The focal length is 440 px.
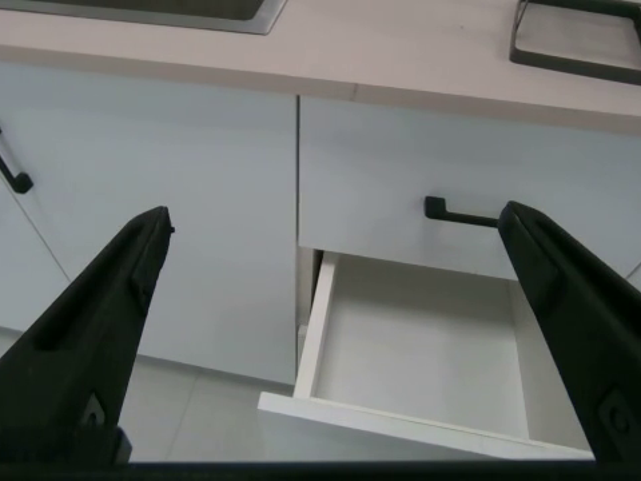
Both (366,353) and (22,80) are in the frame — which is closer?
(22,80)

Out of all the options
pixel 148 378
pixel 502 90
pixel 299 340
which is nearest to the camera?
pixel 502 90

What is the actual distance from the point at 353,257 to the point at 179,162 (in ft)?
1.125

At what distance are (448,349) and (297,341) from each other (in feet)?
0.726

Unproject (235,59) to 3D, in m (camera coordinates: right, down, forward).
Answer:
(-0.070, -0.148, 0.354)

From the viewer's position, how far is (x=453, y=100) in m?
0.335

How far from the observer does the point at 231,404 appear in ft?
2.861

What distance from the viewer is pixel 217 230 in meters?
0.505

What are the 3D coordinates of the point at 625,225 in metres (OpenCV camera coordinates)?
(0.284, -0.014, 0.410)

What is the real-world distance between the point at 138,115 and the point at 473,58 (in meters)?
0.303

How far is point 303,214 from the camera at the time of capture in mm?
465

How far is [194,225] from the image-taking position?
19.84 inches

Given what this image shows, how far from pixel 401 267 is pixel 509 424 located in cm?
26.1

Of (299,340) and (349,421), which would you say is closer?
(349,421)

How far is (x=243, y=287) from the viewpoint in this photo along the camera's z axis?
580 mm

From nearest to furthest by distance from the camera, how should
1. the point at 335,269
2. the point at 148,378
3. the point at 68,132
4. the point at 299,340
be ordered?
the point at 68,132
the point at 335,269
the point at 299,340
the point at 148,378

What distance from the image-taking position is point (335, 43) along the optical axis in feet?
1.229

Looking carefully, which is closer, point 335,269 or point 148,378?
point 335,269

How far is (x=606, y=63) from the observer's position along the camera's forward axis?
371 mm

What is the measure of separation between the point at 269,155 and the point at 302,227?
98 millimetres

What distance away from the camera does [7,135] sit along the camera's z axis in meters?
0.449

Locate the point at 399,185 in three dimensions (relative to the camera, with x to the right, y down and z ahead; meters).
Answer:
(0.075, -0.052, 0.415)

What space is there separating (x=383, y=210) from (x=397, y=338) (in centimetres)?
24.6
